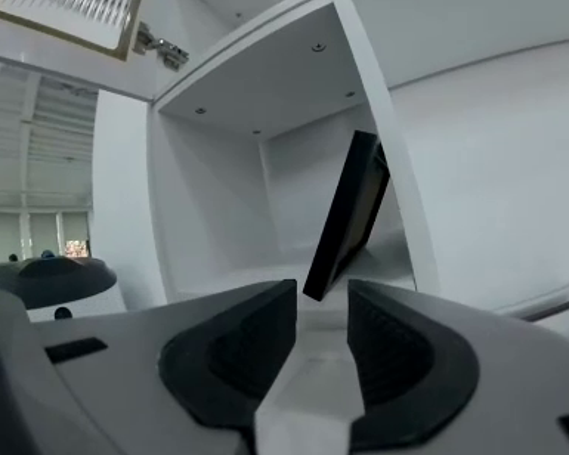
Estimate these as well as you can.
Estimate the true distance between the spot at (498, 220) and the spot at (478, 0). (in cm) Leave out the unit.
31.5
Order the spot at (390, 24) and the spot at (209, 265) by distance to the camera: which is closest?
spot at (390, 24)
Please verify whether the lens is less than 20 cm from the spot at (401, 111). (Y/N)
N
